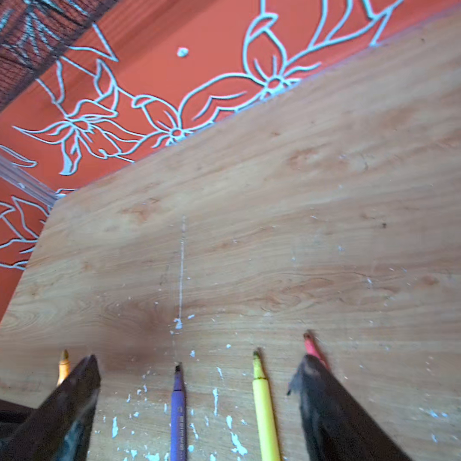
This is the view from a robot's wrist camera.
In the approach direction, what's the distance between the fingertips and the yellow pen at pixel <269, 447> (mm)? The yellow pen at pixel <269, 447>: 72 millimetres.
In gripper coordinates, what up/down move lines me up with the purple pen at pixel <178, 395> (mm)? In gripper coordinates, the vertical correction needed to align with the purple pen at pixel <178, 395> is 235 millimetres down.
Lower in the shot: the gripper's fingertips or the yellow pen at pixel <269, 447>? The yellow pen at pixel <269, 447> is lower in the shot.
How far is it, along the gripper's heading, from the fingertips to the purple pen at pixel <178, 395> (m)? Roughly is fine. 0.14 metres in the pointing direction.
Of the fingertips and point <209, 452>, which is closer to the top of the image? The fingertips are nearer the top of the image than point <209, 452>.
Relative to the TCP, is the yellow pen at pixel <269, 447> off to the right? Yep.
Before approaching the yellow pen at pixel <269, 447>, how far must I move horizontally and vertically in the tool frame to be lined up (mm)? Move the gripper 64 millimetres to the right and 199 millimetres down.
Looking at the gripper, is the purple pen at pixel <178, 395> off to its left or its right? left
